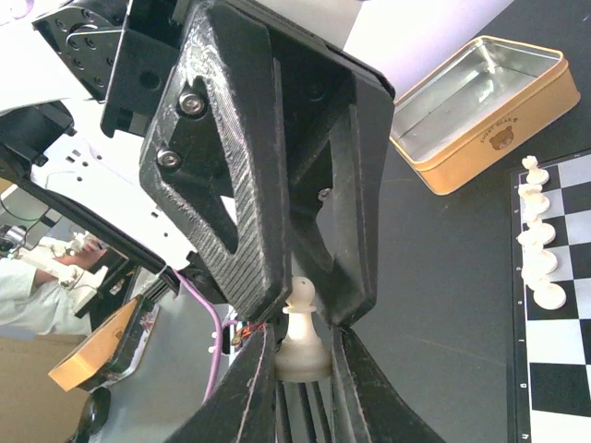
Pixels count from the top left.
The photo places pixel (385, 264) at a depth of 43 centimeters.
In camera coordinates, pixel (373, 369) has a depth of 7 centimeters.
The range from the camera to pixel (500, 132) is 39 centimeters.
